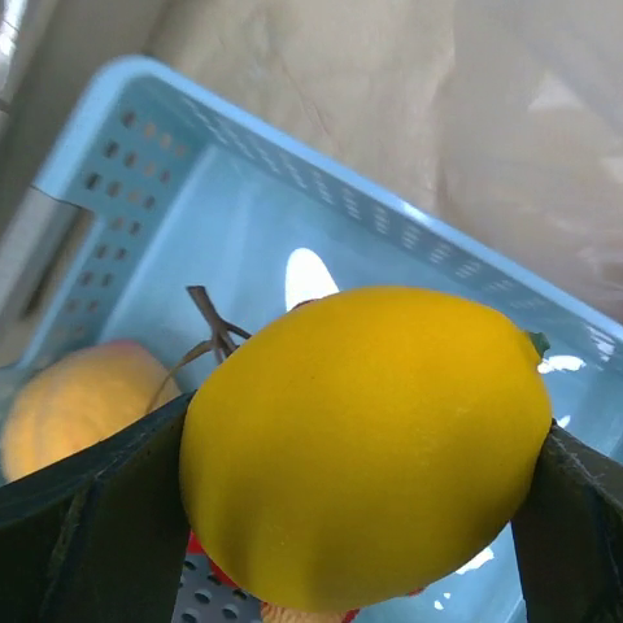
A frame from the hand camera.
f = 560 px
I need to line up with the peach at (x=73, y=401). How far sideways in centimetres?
Left: 12.2cm.
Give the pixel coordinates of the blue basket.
(x=373, y=208)
